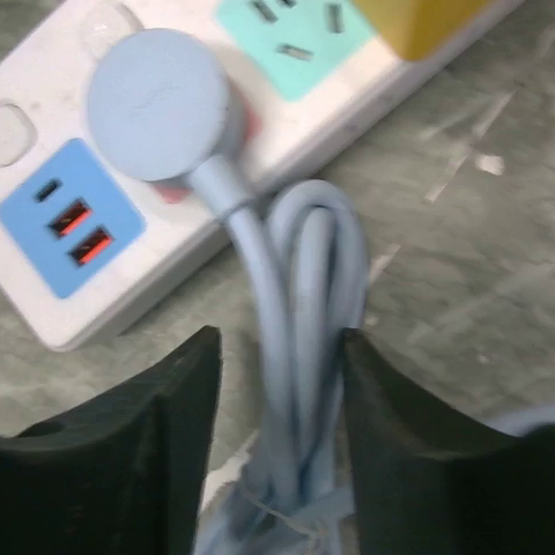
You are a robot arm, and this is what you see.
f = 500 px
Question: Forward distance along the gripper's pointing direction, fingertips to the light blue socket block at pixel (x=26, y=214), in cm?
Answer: Something like 2.3 centimetres.

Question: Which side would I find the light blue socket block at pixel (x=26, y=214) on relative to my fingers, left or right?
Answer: I'm going with left.

